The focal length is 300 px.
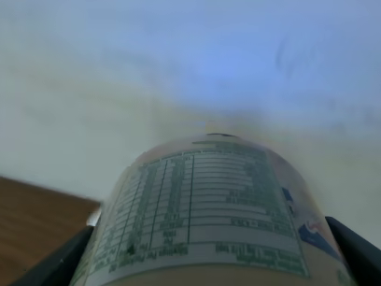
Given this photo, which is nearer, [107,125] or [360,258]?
[360,258]

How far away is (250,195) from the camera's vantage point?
0.229 ft

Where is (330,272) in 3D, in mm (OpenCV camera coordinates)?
(29, 27, 61)

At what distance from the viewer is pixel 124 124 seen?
0.625 ft

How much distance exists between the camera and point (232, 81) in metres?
0.155

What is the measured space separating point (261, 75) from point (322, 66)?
1.13 inches

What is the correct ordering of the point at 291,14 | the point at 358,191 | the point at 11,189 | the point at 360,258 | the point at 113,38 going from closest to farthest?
1. the point at 360,258
2. the point at 291,14
3. the point at 113,38
4. the point at 358,191
5. the point at 11,189

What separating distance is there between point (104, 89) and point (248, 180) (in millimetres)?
127

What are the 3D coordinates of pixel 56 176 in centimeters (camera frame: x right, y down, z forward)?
(-10.8, 2.7, 24.9)

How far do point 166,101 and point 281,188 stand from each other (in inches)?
4.21

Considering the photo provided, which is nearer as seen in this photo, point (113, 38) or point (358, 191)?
point (113, 38)

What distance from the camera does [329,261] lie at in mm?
64

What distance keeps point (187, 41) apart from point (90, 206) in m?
0.174

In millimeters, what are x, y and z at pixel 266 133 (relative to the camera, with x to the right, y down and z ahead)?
(43, -6, 169)

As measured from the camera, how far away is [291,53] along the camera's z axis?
13.7 cm

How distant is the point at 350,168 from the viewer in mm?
169

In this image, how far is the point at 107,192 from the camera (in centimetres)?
24.7

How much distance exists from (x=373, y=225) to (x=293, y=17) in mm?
149

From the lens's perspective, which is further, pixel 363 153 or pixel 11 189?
pixel 11 189

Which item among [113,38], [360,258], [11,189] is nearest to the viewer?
[360,258]

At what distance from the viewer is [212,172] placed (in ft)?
0.247

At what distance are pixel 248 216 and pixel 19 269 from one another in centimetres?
21.5

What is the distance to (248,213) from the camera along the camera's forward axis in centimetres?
6.5
